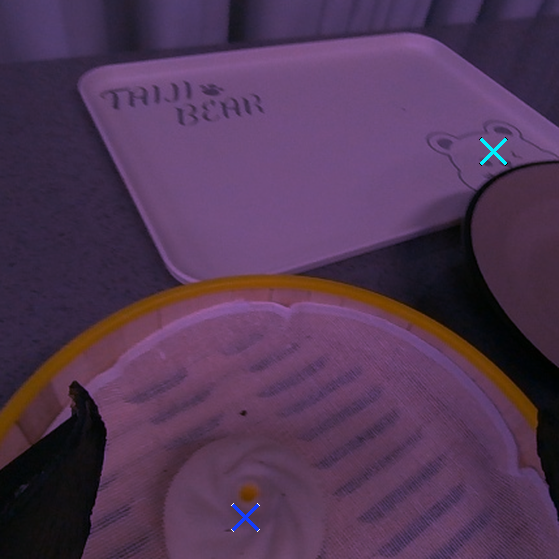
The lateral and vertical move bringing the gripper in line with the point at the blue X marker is 1 inch left and 3 inches down.
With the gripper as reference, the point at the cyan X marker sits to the right.
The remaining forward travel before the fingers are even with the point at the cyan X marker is 15 inches.
